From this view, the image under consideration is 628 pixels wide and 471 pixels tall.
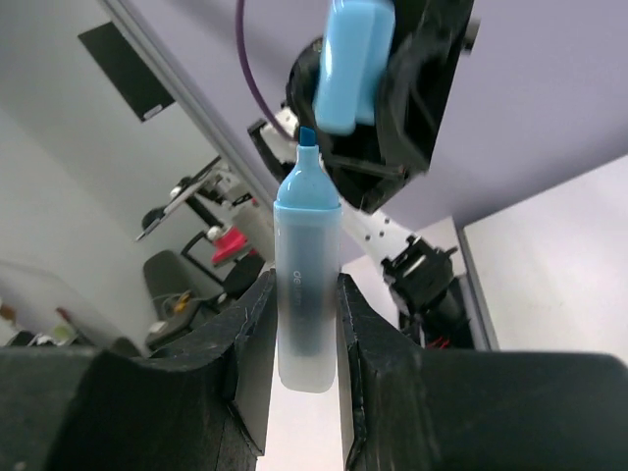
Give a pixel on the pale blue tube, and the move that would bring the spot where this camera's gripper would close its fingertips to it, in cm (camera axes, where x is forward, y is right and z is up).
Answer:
[306, 285], offset (-1.0, 0.0, 0.0)

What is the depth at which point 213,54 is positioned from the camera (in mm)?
689

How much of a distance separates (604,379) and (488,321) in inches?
22.11

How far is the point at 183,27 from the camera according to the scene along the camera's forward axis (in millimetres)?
673

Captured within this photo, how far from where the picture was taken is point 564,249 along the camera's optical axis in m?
0.560

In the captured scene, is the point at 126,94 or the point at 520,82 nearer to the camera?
the point at 520,82

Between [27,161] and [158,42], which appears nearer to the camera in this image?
[158,42]

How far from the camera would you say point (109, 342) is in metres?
2.552

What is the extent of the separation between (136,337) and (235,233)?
1609 mm

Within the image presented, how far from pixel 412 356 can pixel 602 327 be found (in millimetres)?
515

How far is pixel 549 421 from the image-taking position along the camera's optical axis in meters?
0.030

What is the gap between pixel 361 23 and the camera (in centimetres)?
12.5

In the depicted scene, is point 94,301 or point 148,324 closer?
point 94,301

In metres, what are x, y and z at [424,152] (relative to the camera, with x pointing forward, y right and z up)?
(0.196, 0.052, 0.041)

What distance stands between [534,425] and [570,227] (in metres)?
0.666

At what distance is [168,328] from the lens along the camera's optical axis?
8.431 feet

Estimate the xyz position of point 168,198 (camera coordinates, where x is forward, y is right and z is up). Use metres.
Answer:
(2.486, -0.999, 0.220)

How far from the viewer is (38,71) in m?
2.173
